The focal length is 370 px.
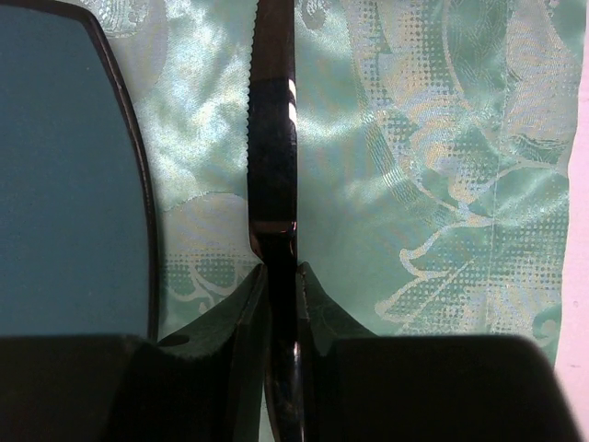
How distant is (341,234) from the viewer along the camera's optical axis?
152 millimetres

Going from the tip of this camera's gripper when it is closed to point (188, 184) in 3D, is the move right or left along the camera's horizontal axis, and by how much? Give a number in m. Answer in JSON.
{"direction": "left", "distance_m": 0.040}

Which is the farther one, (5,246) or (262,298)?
(5,246)

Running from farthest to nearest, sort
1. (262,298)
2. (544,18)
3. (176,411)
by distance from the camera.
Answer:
(544,18)
(262,298)
(176,411)

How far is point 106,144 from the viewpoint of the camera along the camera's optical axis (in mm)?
136

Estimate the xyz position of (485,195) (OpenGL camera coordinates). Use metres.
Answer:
(0.076, 0.011, -0.146)

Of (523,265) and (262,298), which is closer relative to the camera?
(262,298)

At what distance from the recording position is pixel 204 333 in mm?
77

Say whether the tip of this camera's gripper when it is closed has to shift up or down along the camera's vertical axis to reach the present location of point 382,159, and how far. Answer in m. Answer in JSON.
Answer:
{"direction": "up", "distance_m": 0.045}

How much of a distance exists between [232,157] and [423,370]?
131 mm

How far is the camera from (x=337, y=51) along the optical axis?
0.141 metres

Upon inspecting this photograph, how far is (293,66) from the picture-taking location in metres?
0.140

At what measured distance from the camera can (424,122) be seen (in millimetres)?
142

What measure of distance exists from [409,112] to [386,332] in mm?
92

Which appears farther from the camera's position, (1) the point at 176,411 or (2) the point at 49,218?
(2) the point at 49,218

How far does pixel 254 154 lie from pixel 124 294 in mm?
77

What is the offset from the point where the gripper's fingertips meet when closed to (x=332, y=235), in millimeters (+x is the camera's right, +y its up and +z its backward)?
(20, 14, -3)

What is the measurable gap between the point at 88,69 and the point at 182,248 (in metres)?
0.076

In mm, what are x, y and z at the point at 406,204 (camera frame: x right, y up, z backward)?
(45, 8, -148)

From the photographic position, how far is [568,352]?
0.158 metres

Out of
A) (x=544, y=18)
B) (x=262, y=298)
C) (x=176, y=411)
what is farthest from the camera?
(x=544, y=18)

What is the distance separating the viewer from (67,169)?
0.139 metres

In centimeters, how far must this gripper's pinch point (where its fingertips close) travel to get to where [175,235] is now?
5.0

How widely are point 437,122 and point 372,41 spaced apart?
40mm

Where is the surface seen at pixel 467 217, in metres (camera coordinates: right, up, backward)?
(0.070, 0.002, -0.147)

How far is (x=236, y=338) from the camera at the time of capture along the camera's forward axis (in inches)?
2.93

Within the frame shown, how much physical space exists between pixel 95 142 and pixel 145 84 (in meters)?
0.032
